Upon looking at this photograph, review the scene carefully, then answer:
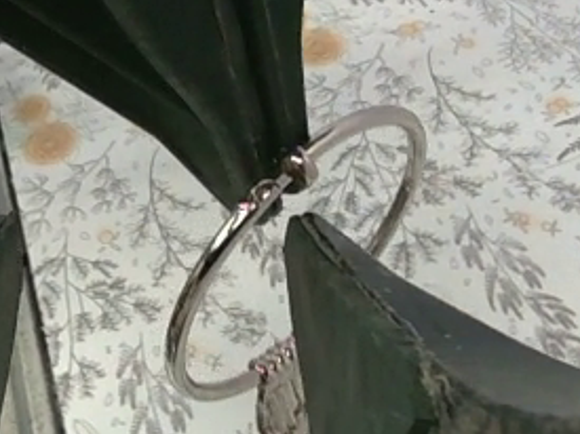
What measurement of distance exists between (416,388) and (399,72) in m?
0.51

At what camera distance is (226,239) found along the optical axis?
0.17 metres

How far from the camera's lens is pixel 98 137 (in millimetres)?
555

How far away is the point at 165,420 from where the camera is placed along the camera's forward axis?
432mm

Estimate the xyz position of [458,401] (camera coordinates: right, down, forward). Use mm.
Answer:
(14, 15, 74)

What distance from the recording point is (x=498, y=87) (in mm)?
560

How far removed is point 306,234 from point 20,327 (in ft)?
1.22

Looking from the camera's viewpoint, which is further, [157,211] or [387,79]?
[387,79]

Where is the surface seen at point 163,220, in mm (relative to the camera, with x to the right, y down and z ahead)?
(-79, 2, 510)

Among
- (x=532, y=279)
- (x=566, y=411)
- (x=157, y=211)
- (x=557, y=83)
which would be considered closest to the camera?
(x=566, y=411)

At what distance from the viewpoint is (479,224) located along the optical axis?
495 millimetres

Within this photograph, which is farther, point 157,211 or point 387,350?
point 157,211

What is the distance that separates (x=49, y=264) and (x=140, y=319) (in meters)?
0.07

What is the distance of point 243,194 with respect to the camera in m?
0.17

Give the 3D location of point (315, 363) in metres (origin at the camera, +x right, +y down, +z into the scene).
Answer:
(0.003, 0.022, 0.132)

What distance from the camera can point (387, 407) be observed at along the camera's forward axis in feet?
0.30

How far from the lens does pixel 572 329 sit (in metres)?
0.45

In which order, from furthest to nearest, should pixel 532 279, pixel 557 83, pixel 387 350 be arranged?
pixel 557 83, pixel 532 279, pixel 387 350

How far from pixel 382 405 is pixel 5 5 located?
0.11 m

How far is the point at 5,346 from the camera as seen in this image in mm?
134

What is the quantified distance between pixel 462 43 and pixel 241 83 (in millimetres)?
471

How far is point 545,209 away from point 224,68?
392 millimetres

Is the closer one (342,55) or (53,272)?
(53,272)
